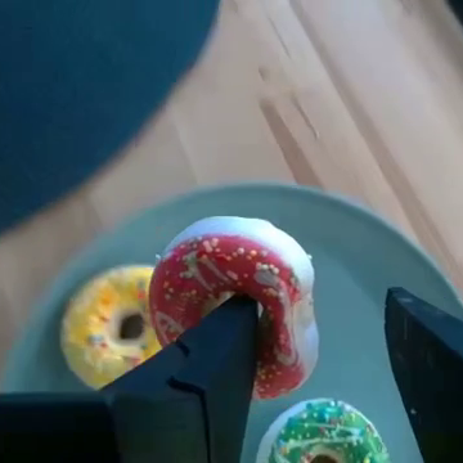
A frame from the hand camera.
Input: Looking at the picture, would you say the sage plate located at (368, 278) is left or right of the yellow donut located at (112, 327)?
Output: right
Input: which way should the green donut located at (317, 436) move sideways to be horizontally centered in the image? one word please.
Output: left
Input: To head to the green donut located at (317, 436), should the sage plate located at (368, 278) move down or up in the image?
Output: down
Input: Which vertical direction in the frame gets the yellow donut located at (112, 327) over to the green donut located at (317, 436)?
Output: down
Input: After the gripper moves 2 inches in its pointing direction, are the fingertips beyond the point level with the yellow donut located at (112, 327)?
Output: yep
